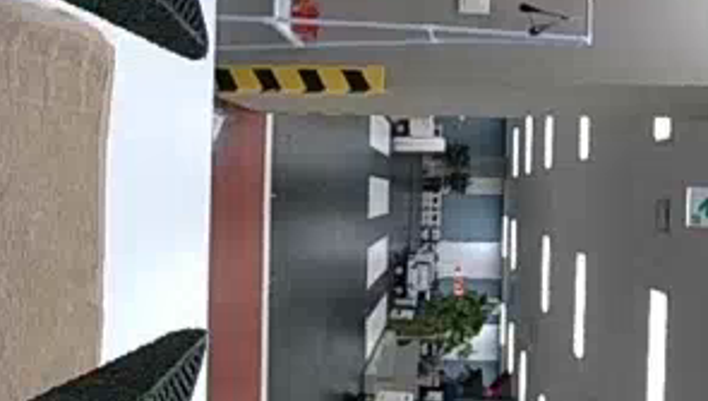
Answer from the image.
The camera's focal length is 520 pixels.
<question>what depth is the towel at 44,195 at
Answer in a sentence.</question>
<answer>The camera sees the towel at 44,195 at a depth of 387 millimetres.</answer>
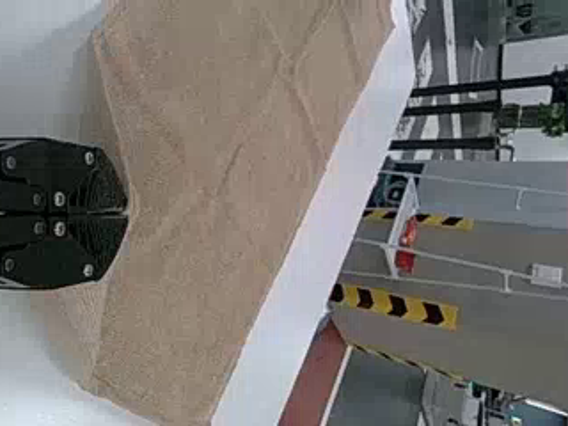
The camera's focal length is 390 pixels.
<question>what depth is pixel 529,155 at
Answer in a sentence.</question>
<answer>The camera sees pixel 529,155 at a depth of 8708 millimetres.</answer>
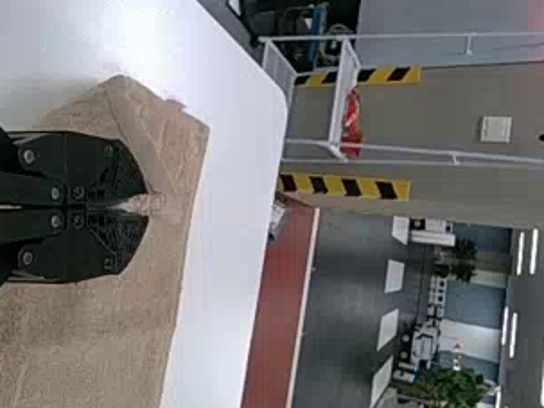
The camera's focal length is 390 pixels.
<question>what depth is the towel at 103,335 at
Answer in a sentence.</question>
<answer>The camera sees the towel at 103,335 at a depth of 320 millimetres.</answer>
